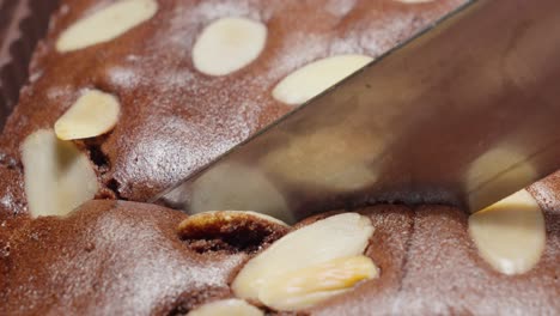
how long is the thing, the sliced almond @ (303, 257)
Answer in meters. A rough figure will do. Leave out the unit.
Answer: 0.02
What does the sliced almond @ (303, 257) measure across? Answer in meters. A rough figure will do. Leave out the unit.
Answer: 0.01
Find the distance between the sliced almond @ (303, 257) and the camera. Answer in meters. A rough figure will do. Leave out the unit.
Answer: 0.14
